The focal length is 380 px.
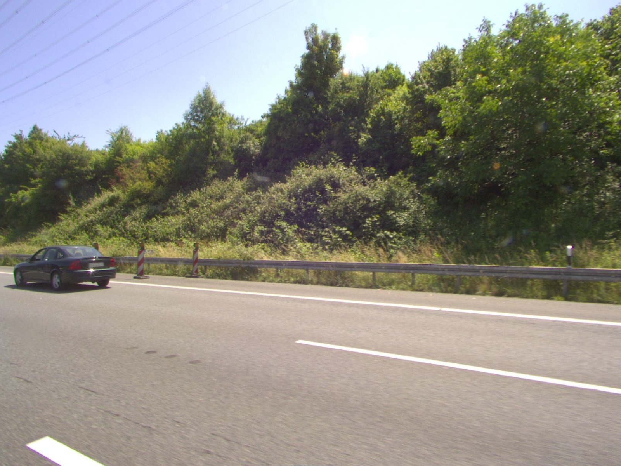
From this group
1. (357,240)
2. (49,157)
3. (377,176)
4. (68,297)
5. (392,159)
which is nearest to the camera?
(68,297)

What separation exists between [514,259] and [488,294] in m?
2.90

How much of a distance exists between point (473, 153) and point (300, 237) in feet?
27.2

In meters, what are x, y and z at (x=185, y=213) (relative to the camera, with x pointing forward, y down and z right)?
(26.76, -1.37, -8.88)

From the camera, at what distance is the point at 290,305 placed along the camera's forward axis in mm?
9107

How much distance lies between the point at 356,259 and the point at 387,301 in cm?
521

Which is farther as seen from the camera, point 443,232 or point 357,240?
point 357,240

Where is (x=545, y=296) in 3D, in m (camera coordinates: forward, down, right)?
(10.24, 1.62, 6.19)

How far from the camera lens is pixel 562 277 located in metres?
10.3

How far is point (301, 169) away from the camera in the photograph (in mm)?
21810

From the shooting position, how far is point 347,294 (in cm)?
1109

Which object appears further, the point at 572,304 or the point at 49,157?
the point at 49,157

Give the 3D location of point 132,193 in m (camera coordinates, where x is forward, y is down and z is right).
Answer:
(28.59, -2.89, -13.52)

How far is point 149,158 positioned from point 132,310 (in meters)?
26.9

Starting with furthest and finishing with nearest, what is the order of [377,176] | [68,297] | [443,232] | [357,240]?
1. [377,176]
2. [357,240]
3. [443,232]
4. [68,297]

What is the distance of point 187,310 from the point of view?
8388 mm

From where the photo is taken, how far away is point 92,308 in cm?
858

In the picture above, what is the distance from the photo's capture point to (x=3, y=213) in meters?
40.3

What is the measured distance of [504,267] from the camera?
1240 cm

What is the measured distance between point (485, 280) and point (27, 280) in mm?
15029

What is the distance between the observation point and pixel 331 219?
18.4m

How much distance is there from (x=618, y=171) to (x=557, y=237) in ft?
13.5

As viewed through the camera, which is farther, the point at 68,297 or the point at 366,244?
the point at 366,244
